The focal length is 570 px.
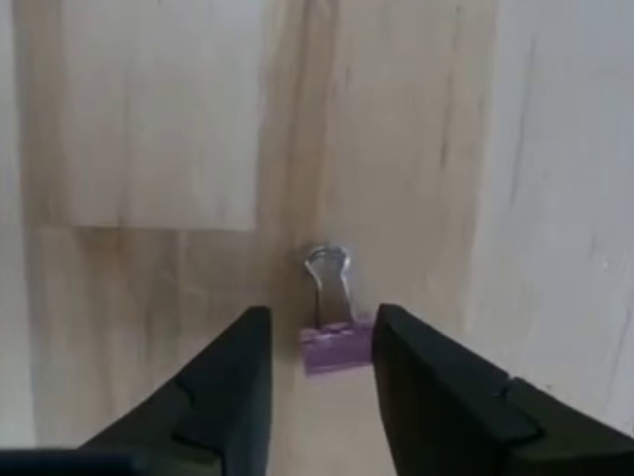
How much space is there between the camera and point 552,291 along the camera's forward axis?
12.2cm

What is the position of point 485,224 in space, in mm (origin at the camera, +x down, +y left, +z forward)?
(-3, -33, 116)

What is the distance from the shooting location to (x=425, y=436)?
0.267ft

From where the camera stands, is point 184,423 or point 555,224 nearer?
point 184,423

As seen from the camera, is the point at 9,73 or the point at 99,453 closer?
the point at 99,453

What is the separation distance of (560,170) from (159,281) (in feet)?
0.268

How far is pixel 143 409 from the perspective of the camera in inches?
2.55

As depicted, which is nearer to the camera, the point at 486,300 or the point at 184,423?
the point at 184,423

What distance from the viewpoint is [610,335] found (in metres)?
0.126

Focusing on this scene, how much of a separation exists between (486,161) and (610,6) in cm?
3.6

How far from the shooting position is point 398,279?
0.383 ft

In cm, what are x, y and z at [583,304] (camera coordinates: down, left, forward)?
(1.4, -5.5, 12.3)

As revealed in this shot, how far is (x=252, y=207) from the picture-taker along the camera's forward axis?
0.110 m

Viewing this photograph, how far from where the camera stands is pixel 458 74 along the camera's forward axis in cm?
10.9

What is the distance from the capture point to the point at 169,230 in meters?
0.109

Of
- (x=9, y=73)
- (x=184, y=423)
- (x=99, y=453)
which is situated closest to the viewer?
(x=99, y=453)

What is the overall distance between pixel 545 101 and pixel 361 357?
6.1cm

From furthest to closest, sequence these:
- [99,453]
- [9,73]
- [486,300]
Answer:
[486,300] > [9,73] > [99,453]

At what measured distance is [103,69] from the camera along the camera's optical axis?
10.1cm

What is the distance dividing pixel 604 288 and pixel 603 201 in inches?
0.72

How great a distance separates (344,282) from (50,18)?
7.3cm

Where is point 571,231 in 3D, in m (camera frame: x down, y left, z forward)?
(-0.001, -0.051, 0.119)

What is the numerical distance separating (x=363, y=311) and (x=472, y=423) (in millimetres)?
51
